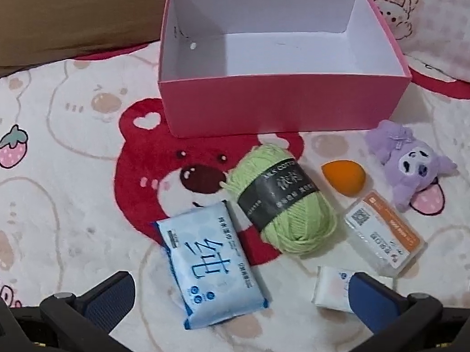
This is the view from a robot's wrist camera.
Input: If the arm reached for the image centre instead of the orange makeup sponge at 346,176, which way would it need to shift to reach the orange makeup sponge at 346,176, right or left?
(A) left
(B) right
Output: (B)
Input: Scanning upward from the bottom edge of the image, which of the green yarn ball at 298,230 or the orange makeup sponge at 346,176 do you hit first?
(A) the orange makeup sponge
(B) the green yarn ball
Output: (B)
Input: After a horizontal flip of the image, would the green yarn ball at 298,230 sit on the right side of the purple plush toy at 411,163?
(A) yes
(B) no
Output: (A)
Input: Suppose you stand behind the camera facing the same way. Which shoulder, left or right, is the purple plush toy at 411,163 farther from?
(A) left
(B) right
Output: (A)
